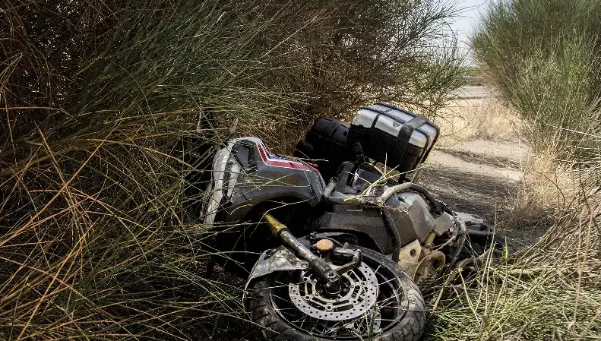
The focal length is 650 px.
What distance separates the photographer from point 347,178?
3.88m

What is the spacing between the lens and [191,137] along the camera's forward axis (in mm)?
3234

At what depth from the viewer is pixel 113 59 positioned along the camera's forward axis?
8.67 ft

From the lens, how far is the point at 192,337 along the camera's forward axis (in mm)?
3162

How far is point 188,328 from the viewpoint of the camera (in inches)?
121

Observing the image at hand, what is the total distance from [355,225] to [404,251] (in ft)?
1.13

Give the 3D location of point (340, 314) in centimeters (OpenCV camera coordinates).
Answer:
(17, 62, 282)

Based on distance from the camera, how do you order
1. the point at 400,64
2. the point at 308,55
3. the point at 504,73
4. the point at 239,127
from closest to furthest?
1. the point at 239,127
2. the point at 308,55
3. the point at 400,64
4. the point at 504,73

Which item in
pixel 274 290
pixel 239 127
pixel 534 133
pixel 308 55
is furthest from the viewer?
pixel 534 133

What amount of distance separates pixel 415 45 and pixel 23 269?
22.6 ft

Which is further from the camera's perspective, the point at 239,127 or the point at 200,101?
the point at 239,127

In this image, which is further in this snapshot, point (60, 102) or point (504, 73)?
point (504, 73)

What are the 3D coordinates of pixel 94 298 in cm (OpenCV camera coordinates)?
(-79, 49, 247)

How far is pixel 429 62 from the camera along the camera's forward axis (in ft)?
28.9

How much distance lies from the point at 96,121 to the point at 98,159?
16cm

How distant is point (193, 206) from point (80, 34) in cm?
106

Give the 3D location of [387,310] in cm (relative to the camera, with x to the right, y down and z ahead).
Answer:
(40, 64, 299)

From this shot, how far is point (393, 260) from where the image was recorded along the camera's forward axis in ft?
11.4

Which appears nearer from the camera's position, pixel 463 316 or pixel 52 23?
pixel 52 23

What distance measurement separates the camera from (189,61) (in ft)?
9.23

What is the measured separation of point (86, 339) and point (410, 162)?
7.96 ft

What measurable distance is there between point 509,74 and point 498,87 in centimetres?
97

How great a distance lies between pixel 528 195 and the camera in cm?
748
